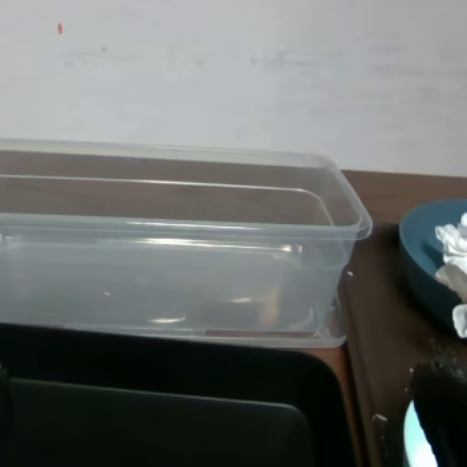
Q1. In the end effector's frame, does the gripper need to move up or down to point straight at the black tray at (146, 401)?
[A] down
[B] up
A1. A

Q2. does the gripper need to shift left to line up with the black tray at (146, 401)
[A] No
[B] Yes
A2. B

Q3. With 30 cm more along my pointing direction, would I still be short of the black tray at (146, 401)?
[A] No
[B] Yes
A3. A

